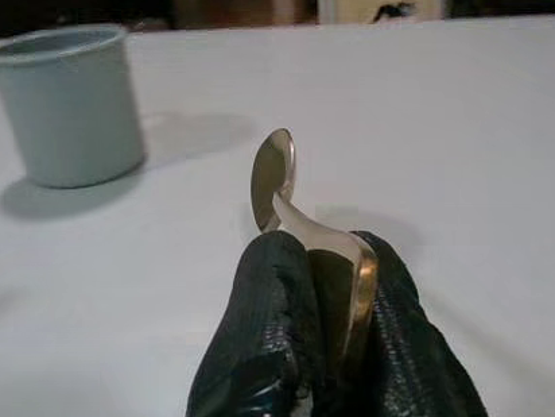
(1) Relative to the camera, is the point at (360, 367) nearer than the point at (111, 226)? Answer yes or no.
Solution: Yes.
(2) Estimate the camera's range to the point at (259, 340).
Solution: About 0.064 metres.
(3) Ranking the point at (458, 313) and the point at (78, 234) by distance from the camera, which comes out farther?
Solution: The point at (78, 234).
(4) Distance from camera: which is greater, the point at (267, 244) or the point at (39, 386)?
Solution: The point at (39, 386).
